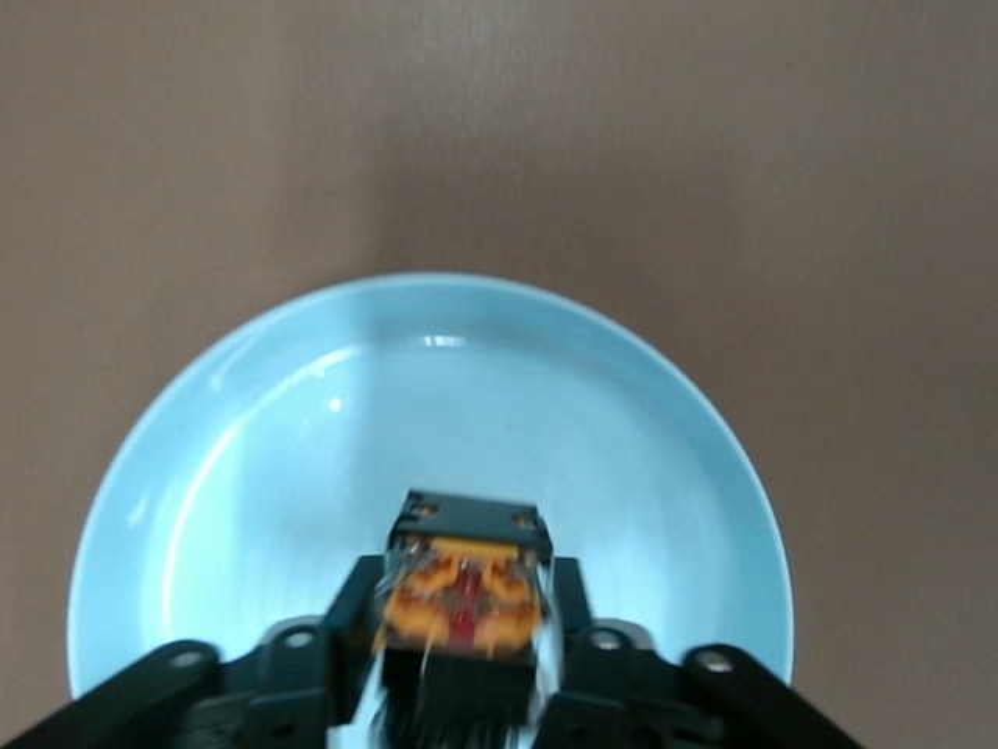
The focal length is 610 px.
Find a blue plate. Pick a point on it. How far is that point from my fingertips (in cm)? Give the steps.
Where the fingertips would meet: at (465, 609), depth ≈ 16.4 cm
Blue plate: at (268, 468), depth ≈ 16.8 cm
Ahead = object depth − fingertip depth = 16.8 − 16.4 = 0.4 cm
Right of the fingertips ≈ -5.5 cm
Down from the fingertips ≈ -3.8 cm
Total distance = √(ahead² + right² + down²) = √(0.4² + (-5.5)² + (-3.8)²) = 6.7 cm
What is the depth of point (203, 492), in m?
0.166
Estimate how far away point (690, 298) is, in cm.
17.8
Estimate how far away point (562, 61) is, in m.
0.176
